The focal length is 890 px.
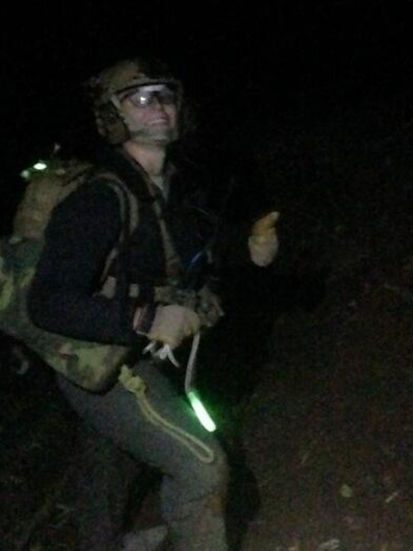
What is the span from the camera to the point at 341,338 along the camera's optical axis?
17.8ft

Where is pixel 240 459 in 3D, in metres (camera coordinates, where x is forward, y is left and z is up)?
(4.97, -0.19, -1.01)

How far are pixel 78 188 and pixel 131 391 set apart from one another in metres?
0.86

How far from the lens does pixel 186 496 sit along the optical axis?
376 cm

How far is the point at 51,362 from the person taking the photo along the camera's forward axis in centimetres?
368

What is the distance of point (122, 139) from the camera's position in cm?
361

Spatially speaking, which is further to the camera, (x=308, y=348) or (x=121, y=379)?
(x=308, y=348)

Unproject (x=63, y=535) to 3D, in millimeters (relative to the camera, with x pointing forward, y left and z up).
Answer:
(5089, 790, -1433)

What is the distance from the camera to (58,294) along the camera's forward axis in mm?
3375

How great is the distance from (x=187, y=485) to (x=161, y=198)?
1.18 m

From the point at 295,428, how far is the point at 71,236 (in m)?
2.16

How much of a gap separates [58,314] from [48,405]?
2833 millimetres

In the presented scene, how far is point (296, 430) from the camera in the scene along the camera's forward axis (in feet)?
16.5

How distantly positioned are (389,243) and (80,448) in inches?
95.5

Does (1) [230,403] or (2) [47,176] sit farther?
(1) [230,403]

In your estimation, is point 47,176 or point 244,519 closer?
point 47,176

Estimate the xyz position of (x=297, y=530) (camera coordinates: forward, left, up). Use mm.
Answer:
(4473, -451, -1248)

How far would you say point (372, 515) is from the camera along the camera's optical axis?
172 inches

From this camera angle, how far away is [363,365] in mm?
5178

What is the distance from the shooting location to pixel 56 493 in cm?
535

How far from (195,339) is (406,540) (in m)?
1.39

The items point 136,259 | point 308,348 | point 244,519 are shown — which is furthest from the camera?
point 308,348

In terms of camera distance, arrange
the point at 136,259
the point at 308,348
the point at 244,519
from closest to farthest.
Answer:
the point at 136,259
the point at 244,519
the point at 308,348
